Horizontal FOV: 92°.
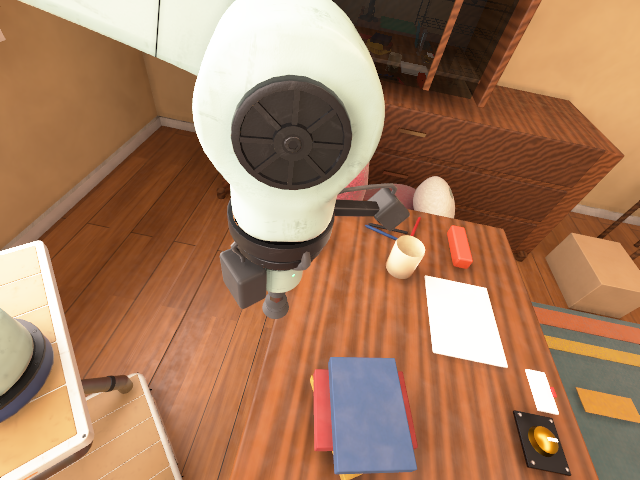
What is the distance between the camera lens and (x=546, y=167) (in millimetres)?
1816

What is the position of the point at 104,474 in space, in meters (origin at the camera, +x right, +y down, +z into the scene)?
(-0.742, 0.807, 1.070)

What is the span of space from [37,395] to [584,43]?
9.934ft

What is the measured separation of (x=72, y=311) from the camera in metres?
1.576

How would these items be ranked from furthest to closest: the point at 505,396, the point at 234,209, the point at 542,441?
the point at 505,396, the point at 542,441, the point at 234,209

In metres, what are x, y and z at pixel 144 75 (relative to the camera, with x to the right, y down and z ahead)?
(-1.423, -1.334, 2.521)

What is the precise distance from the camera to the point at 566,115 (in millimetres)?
2019

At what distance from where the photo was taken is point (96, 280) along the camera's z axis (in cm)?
171.1

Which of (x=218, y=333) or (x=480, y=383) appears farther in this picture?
(x=218, y=333)

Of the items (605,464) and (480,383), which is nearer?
(480,383)

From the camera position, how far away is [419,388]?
0.817 meters

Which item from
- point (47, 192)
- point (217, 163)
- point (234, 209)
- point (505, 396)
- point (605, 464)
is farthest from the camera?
point (47, 192)

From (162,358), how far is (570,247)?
262.9cm

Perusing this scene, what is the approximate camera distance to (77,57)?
6.175 feet

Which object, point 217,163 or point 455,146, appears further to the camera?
point 455,146

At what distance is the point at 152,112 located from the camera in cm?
272.6

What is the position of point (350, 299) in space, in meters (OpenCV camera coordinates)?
(0.095, 0.186, 0.973)

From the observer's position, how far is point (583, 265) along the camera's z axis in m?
2.022

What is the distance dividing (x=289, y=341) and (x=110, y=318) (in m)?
1.227

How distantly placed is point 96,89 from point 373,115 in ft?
8.668

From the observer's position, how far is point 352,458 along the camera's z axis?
602 millimetres

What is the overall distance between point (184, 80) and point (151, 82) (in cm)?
30.3

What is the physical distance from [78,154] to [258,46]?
8.315ft
